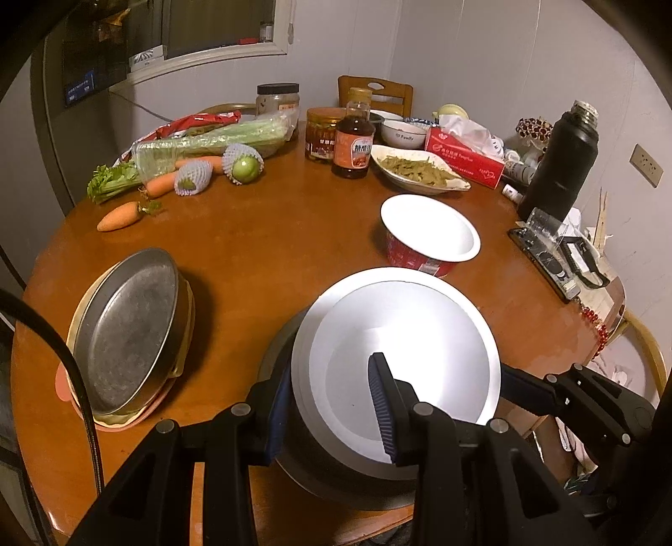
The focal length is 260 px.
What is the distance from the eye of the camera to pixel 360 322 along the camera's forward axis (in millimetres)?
150

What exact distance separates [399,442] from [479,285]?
0.851ft

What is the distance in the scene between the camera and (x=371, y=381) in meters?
0.11

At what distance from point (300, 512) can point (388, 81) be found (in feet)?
4.98

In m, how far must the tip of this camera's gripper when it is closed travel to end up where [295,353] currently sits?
0.03

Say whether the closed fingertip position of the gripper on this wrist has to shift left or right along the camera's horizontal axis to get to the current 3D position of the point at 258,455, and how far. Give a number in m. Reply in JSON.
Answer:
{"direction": "left", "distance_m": 0.022}

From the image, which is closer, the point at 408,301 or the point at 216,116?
the point at 408,301

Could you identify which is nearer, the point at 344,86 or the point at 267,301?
the point at 267,301

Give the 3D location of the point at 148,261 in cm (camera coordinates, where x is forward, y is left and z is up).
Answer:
(17.9, 15.8, 2.8)

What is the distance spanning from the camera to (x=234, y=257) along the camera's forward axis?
10.21 inches

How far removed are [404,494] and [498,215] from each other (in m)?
0.47

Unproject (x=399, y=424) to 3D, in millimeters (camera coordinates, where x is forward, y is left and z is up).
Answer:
(73, -21, -42)

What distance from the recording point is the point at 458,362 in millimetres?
136

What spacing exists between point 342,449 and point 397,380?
37 millimetres

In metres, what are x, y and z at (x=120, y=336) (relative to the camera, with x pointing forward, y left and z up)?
(0.156, 0.175, -0.035)

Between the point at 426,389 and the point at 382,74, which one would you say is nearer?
the point at 426,389

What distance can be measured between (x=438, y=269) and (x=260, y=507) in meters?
0.25

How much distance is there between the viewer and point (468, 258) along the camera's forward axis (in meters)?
0.21

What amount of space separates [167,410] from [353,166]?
1.303 feet

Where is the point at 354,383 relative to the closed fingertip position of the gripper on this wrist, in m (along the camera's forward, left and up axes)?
(0.012, -0.012, -0.017)

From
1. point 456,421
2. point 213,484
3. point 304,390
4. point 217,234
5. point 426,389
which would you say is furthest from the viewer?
point 217,234

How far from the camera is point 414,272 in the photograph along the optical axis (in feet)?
0.47

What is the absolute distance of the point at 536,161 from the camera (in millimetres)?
540

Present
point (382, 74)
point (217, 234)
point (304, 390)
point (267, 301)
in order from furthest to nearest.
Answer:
1. point (382, 74)
2. point (217, 234)
3. point (267, 301)
4. point (304, 390)

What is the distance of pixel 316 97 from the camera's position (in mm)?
1113

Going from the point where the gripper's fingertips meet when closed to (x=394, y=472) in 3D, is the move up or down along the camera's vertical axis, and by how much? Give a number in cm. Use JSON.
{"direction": "down", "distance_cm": 3.7}

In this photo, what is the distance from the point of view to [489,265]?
0.29 m
